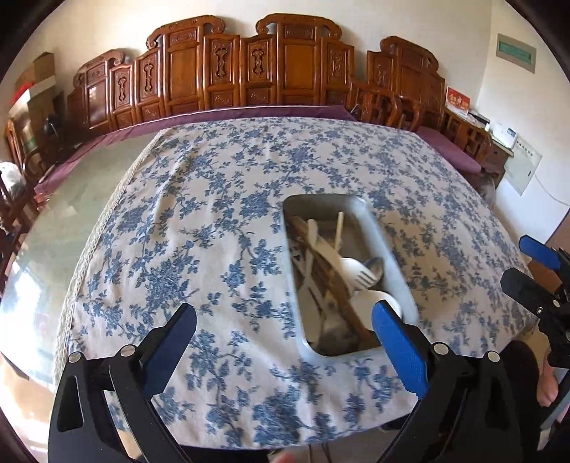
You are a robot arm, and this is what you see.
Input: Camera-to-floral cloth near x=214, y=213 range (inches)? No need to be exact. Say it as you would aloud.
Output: Thirteen inches
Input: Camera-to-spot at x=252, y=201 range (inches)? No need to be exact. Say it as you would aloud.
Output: Fourteen inches
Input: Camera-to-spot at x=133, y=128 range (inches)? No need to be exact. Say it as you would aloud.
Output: Thirty-nine inches
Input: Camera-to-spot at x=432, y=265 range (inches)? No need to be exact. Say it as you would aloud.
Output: Eleven inches
